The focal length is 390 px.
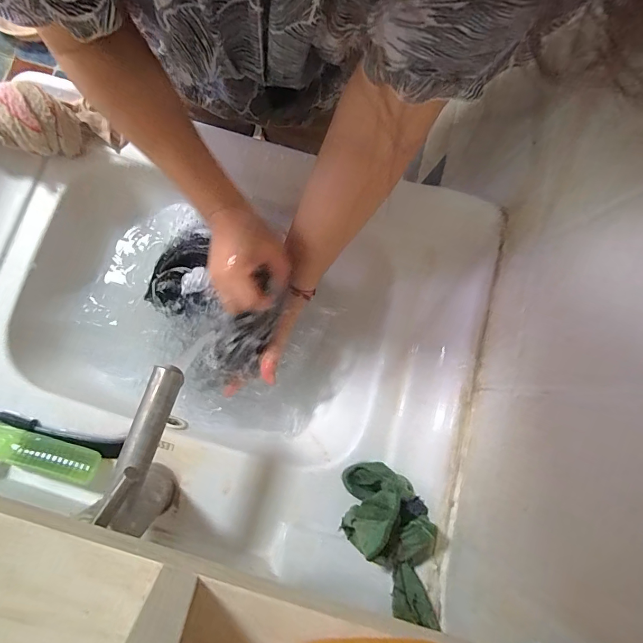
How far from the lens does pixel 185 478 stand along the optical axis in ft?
1.348

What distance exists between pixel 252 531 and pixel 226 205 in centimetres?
34.0

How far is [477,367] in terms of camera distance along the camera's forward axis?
1.500 ft

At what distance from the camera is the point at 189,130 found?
0.374 m

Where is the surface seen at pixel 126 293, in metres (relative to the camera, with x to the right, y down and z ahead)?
(-0.267, -0.038, 0.498)

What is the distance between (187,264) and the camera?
475 mm

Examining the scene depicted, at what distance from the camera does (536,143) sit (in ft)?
1.559

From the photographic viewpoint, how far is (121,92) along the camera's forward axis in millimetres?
336

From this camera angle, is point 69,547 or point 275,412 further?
point 275,412

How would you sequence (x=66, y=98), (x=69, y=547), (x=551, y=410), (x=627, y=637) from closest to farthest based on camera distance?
(x=69, y=547)
(x=627, y=637)
(x=551, y=410)
(x=66, y=98)

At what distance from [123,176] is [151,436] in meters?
0.357

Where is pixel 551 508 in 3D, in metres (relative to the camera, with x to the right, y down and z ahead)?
(0.160, 0.133, 0.317)

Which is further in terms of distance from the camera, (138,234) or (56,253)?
(138,234)

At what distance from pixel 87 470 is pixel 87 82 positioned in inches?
14.85

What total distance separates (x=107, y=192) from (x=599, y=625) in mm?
589

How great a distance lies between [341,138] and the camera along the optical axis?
0.373m

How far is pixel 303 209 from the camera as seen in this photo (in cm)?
42.5

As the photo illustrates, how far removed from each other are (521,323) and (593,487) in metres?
0.164

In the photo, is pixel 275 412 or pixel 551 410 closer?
pixel 551 410

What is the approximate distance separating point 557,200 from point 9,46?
1685 mm

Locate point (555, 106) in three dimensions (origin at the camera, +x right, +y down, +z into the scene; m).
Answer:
(0.239, -0.228, 0.449)

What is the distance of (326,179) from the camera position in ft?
1.297

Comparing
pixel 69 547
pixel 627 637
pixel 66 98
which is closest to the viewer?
pixel 69 547
